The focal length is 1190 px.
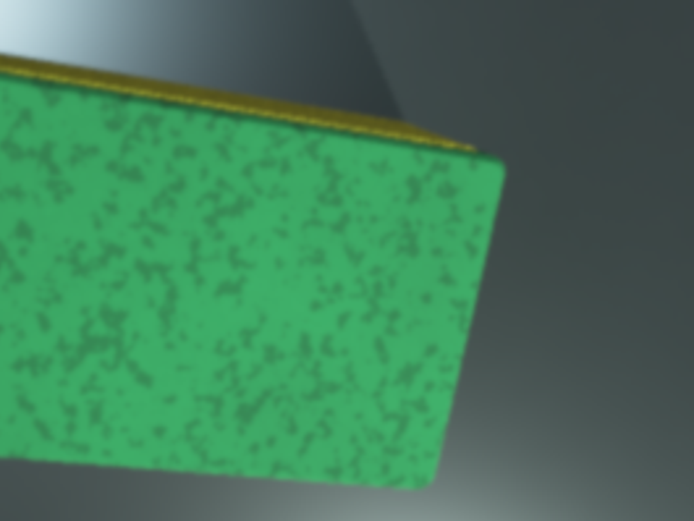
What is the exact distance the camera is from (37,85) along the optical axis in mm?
164

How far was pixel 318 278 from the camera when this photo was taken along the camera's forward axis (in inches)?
7.42

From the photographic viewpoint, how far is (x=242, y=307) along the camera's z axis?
0.18m

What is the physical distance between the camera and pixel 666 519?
0.28 meters

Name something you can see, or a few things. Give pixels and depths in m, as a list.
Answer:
- sponge (187,278): 0.181 m

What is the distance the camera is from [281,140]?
18.0 cm
